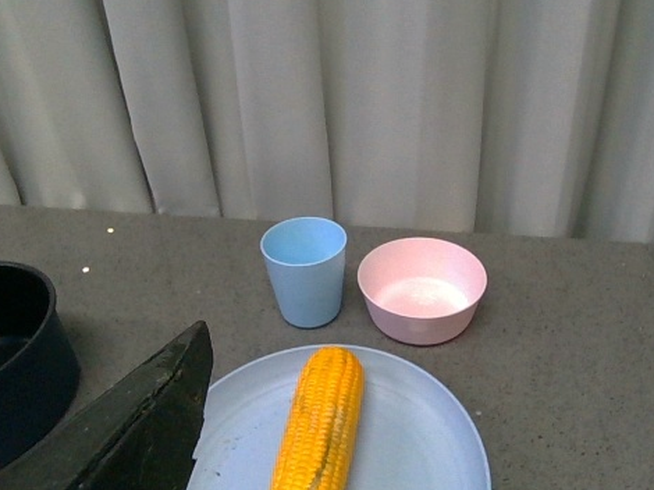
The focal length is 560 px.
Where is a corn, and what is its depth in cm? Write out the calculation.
Location: (315, 455)
Edges: (283, 438), (350, 455)
Size in pixels = √((350 − 283)² + (455 − 438)²) = 69 px
Physical size ≈ 4.6 cm
Depth = focal length × physical size ÷ size in pixels = 560 × 4.6 ÷ 69 = 37.3 cm
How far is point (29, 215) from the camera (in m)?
0.70
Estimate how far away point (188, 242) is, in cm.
63.9
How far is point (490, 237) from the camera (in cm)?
64.5
